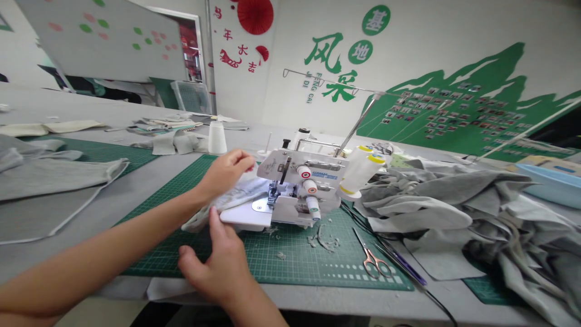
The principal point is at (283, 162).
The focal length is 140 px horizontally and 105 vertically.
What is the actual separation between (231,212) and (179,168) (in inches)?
14.54

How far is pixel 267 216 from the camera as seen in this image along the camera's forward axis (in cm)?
25.7

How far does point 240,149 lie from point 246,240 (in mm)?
256

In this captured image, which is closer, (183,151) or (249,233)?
(249,233)

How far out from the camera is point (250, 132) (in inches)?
139.83

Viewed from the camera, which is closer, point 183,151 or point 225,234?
point 225,234

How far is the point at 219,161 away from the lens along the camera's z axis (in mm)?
227

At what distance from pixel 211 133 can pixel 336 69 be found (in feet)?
9.14

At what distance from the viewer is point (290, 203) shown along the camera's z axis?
11.92 inches

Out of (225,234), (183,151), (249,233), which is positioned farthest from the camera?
(183,151)

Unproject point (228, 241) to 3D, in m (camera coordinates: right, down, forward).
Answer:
(-0.083, 0.160, 0.214)

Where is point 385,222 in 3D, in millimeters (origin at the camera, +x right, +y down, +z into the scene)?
(280, 214, 382)

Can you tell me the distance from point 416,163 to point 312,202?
0.53 meters

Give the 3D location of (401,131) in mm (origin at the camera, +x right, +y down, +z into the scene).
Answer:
(2834, -989, 3345)

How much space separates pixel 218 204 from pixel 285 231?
0.19 m

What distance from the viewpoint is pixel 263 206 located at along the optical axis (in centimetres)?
27.4

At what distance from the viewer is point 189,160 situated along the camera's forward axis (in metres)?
0.55

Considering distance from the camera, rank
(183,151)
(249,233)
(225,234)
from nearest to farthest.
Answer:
(225,234)
(249,233)
(183,151)

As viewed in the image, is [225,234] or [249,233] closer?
[225,234]

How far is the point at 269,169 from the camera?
263 millimetres

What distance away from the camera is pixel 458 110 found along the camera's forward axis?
9.282 feet

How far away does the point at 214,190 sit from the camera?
0.670 feet

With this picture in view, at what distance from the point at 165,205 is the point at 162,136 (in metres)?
0.56
